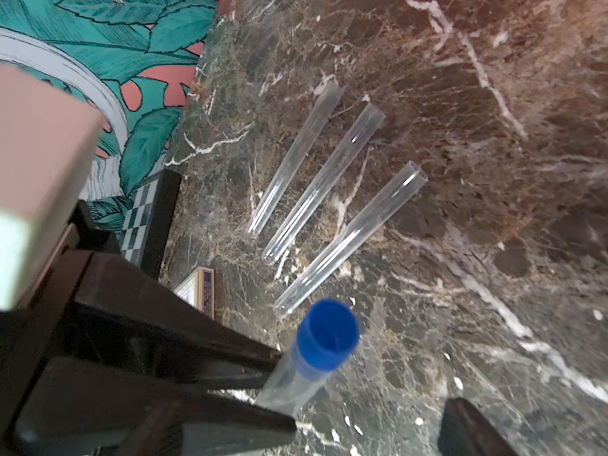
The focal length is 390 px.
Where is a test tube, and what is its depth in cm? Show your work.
Location: (370, 118)
Opposite edges: (264, 261), (378, 109)
Apparent span = √((378 - 264)² + (261 - 109)²) = 190 px
Real span ≈ 14.6 cm
Depth = focal length × real span / apparent span = 390 × 14.6 / 190 = 30.0 cm
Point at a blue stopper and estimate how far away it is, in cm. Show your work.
Location: (328, 337)
Opposite edges: (303, 319), (352, 352)
Apparent span = √((352 - 303)² + (352 - 319)²) = 59 px
Real span ≈ 1.5 cm
Depth = focal length × real span / apparent span = 390 × 1.5 / 59 = 9.9 cm
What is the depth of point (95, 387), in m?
0.111
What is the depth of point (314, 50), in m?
0.374
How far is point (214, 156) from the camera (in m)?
0.495
